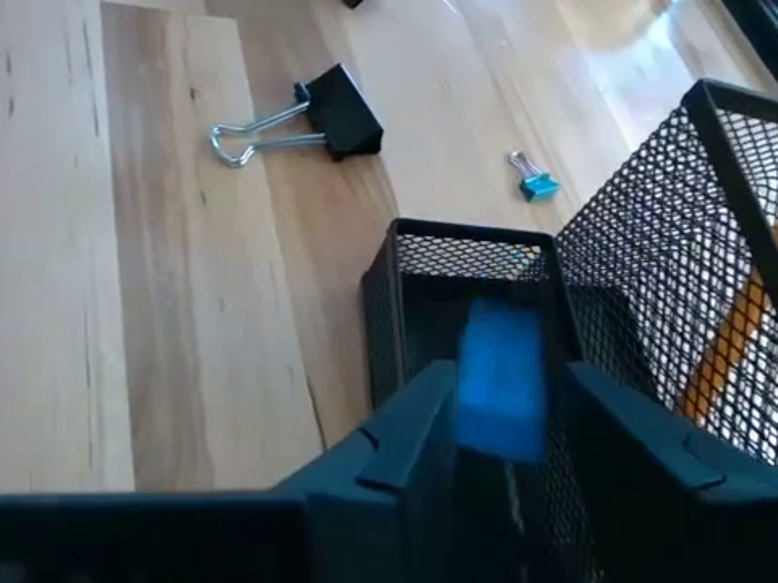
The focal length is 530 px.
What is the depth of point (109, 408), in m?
0.129
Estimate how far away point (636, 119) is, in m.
0.282
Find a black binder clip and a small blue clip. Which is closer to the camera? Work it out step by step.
Black binder clip: at (329, 99), depth ≈ 19.1 cm
Small blue clip: at (538, 185), depth ≈ 22.3 cm
Depths: 19.1 < 22.3
Answer: black binder clip
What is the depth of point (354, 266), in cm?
17.4
